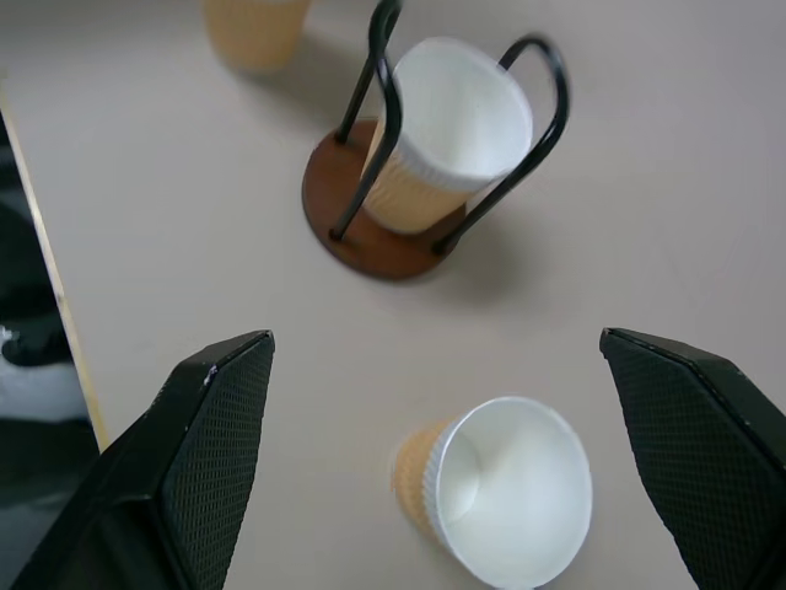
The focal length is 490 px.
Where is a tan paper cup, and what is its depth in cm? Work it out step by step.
Location: (254, 33)
Endpoints: (209, 36), (300, 36)
Span in the image = 300 − 209 = 91 px
True span ≈ 5.3 cm
Distance from the camera = focal length × true span ÷ span in the image = 490 × 5.3 ÷ 91 = 28.5 cm
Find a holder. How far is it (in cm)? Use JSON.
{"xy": [337, 184], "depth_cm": 29.6}
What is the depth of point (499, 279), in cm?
32.3
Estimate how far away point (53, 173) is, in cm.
24.9
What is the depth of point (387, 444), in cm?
26.7
